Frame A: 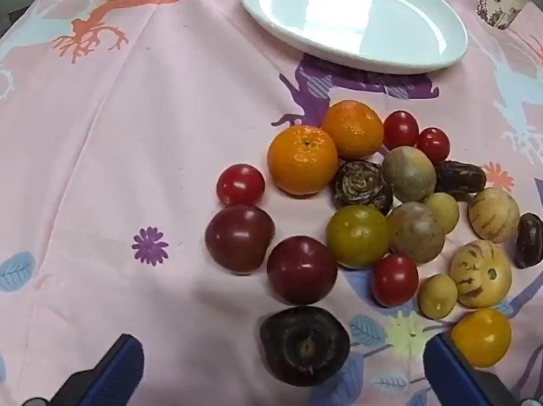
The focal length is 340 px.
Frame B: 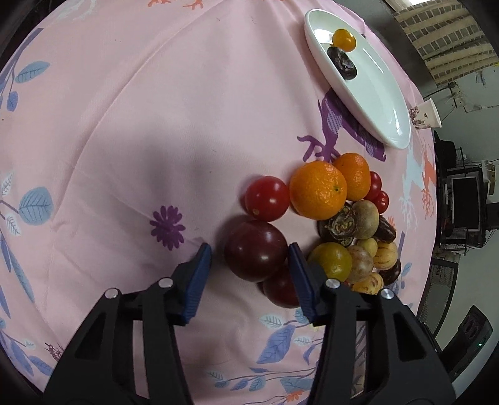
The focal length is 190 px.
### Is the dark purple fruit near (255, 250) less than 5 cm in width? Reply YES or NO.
YES

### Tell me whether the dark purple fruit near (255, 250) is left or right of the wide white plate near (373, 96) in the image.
left

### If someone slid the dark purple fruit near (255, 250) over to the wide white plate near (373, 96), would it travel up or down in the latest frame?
up

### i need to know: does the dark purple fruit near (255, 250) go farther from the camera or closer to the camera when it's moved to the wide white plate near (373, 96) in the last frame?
farther

